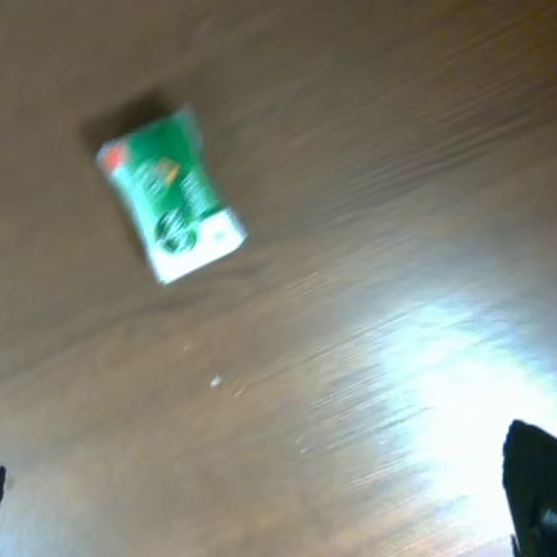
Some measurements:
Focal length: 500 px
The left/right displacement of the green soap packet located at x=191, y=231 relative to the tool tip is 0.02 meters to the left.
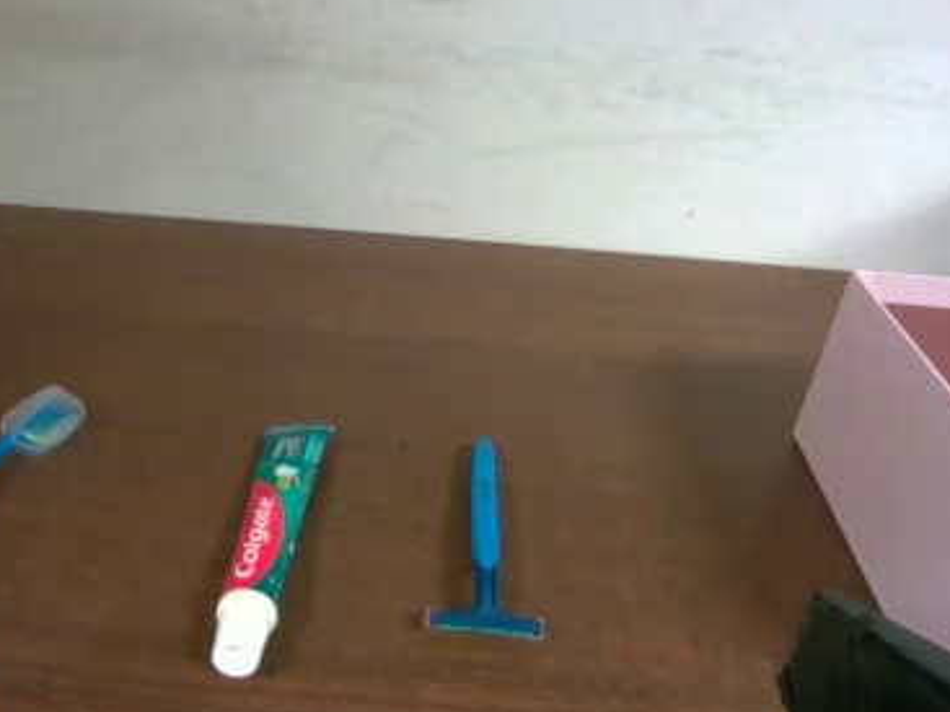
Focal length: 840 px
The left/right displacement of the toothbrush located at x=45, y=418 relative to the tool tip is 0.16 meters to the left.
